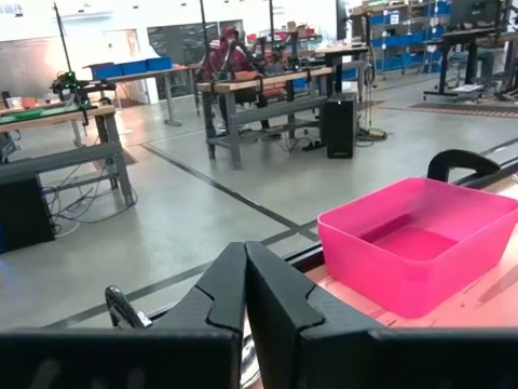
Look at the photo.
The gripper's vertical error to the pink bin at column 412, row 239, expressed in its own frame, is 14 centimeters down.
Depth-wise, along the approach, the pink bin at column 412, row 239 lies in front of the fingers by 30 centimeters.
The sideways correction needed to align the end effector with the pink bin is 24 centimeters to the right.
